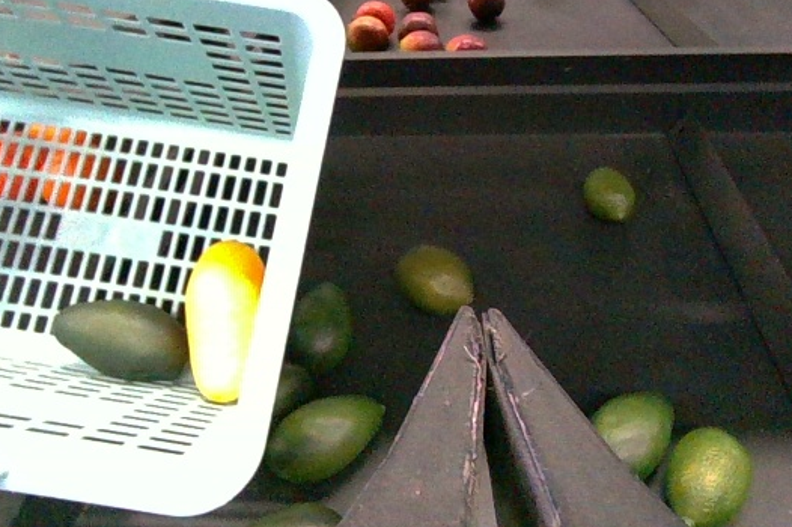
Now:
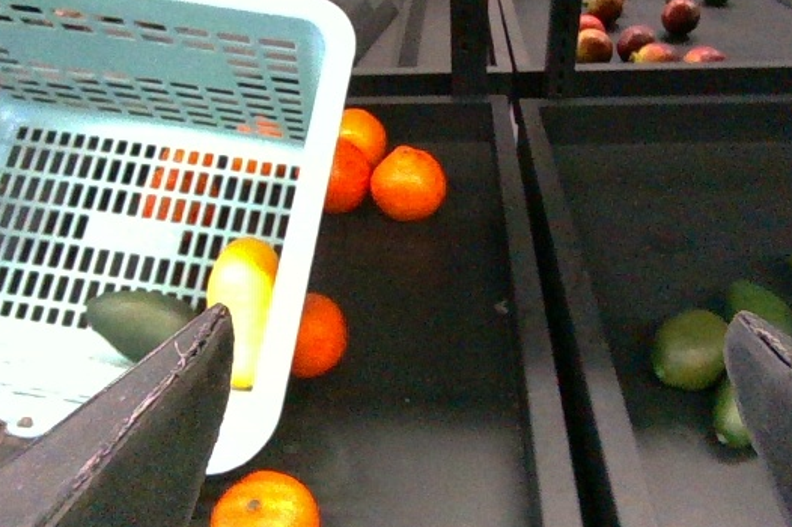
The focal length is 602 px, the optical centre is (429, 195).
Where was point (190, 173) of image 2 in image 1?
[169, 169]
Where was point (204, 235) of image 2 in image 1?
[184, 236]
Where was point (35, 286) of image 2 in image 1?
[4, 290]
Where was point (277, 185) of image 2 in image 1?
[262, 183]
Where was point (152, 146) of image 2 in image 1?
[128, 140]
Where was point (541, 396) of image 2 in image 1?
hidden
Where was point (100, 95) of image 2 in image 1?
[70, 86]
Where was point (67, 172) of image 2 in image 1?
[37, 167]
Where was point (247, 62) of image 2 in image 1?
[228, 55]
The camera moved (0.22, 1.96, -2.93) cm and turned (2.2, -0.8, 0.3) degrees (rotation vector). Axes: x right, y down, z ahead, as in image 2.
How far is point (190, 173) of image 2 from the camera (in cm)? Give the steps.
In image 1: (169, 169)
Lens distortion: small
With the camera's turn undone = (169, 169) rotated by (-2.2, 0.8, -0.3) degrees = (179, 194)
Shift in y = 194 - 173 = 21 px
Pixels from centre = 194 - 195 = -1 px
Depth = (focal length * move down - pixels from centre * move ahead) / shift = (602 * 1.96 - (-1) * (-2.93)) / 21 = (1179.92 - 2.93) / 21 = 1176.99 / 21 = 56.0 cm
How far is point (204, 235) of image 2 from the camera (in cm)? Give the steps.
In image 1: (184, 236)
Lens distortion: small
With the camera's turn undone = (184, 236) rotated by (-2.2, 0.8, -0.3) degrees = (193, 260)
Shift in y = 260 - 235 = 25 px
Pixels from centre = 260 - 195 = 65 px
Depth = (focal length * move down - pixels from centre * move ahead) / shift = (602 * 1.96 - 65 * (-2.93)) / 25 = (1179.92 - (-190.45)) / 25 = 1370.37 / 25 = 54.8 cm
